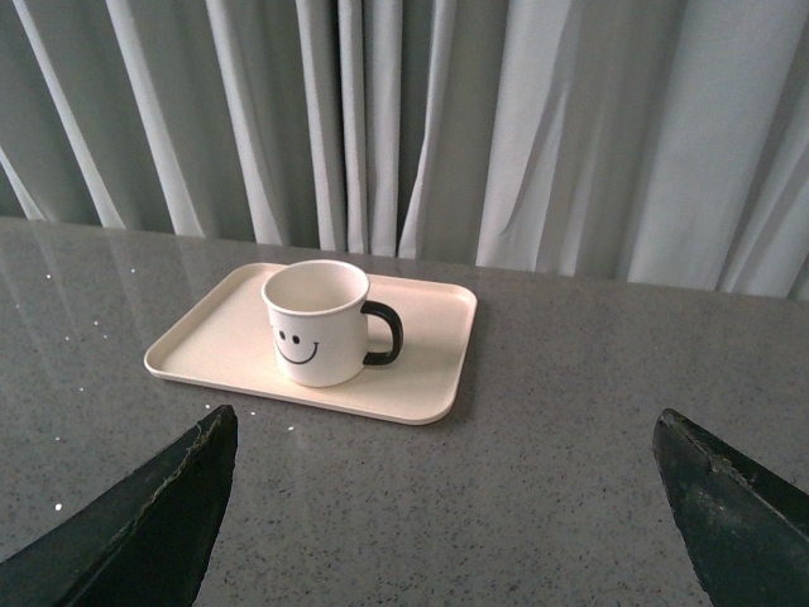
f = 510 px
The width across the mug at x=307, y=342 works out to 4.1 in.
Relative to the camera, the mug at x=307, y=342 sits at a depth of 16.8 in.
